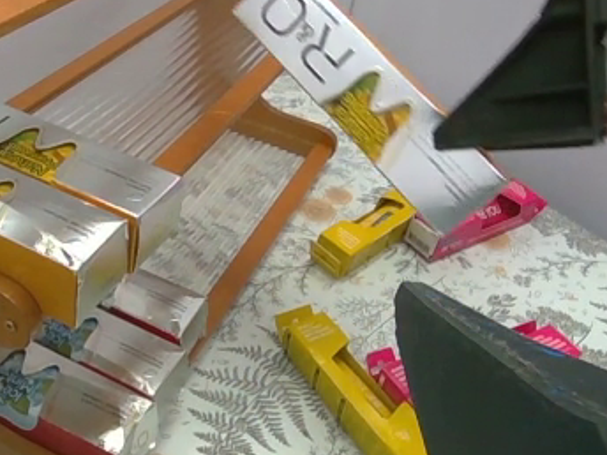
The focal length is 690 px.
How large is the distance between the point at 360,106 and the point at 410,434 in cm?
22.5

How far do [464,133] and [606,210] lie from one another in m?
0.498

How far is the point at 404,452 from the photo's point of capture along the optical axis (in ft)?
1.553

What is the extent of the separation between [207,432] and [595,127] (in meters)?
0.312

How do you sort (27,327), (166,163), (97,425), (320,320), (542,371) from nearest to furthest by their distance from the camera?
(542,371), (27,327), (97,425), (166,163), (320,320)

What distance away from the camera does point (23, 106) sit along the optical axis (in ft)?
1.545

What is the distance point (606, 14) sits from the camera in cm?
34.5

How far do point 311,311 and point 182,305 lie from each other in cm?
12.2

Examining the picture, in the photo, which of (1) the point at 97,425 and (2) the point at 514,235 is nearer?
(1) the point at 97,425

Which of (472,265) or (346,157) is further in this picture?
(346,157)

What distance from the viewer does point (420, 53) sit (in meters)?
0.923

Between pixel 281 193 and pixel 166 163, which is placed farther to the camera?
pixel 281 193

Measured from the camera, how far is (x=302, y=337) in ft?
1.753

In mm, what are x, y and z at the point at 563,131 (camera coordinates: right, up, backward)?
(128, 48, -366)

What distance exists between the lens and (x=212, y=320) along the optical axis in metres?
0.543

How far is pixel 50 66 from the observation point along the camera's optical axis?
670mm

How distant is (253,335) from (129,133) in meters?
0.193

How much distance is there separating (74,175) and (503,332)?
0.950 feet

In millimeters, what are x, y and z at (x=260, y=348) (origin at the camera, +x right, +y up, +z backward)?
(-36, -97, -558)

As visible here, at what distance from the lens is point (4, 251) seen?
0.316m

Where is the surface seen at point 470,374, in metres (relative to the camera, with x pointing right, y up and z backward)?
(0.026, -0.024, -0.117)

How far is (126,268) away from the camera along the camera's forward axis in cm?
35.7

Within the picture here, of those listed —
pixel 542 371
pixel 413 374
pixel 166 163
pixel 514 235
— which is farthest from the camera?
pixel 514 235
